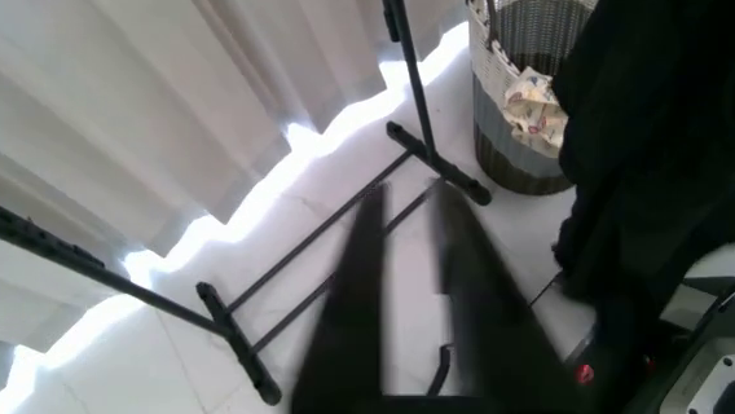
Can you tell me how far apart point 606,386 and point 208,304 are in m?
0.92

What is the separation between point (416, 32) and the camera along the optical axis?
4.398 ft

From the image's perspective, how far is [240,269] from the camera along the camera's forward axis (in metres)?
1.18

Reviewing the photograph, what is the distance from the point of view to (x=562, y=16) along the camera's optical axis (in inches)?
40.04

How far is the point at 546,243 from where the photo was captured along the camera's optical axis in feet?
3.31

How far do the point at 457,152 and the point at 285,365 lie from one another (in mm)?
732

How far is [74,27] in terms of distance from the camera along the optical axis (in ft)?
2.75

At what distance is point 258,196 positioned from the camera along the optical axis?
129.0 cm

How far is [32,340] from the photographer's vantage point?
3.827 ft

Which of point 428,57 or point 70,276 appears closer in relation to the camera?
point 70,276

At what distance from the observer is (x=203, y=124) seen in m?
1.14

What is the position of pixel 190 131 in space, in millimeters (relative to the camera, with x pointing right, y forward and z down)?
(-469, 1127, -201)

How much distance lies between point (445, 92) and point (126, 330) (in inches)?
45.65

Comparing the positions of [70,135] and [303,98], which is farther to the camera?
[303,98]

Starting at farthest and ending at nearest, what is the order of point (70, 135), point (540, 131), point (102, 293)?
1. point (102, 293)
2. point (70, 135)
3. point (540, 131)

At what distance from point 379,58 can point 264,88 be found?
415mm

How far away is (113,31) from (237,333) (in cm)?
73.3

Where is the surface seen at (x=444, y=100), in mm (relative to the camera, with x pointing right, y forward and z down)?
(240, 1318, -334)

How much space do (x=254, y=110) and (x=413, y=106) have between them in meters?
0.48

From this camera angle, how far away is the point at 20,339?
3.782ft

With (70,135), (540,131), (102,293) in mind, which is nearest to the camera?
(540,131)

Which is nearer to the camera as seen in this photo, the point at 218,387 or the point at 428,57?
the point at 218,387

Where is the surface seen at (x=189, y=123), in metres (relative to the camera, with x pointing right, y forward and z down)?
(-0.468, 1.115, -0.220)
